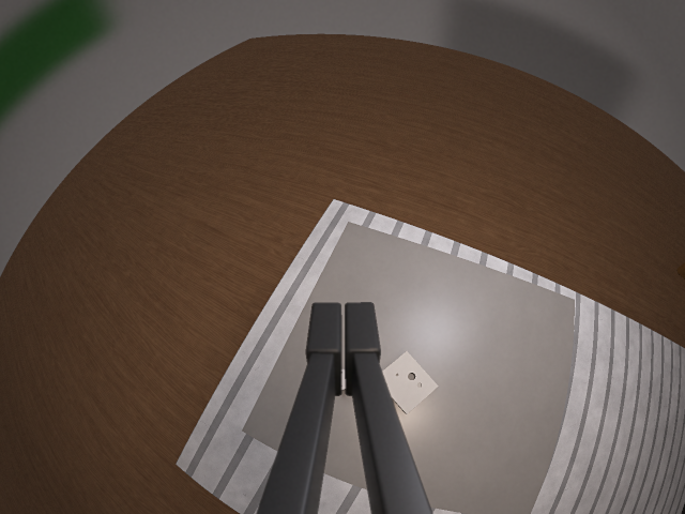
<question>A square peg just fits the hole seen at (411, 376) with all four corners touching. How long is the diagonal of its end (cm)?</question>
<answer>1 centimetre</answer>
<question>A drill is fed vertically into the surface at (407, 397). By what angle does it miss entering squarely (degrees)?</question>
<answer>0 degrees</answer>
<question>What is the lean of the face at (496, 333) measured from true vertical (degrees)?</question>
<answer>90 degrees</answer>
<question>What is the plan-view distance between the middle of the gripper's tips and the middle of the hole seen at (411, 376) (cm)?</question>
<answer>8 centimetres</answer>
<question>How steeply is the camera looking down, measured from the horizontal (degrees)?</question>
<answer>59 degrees</answer>
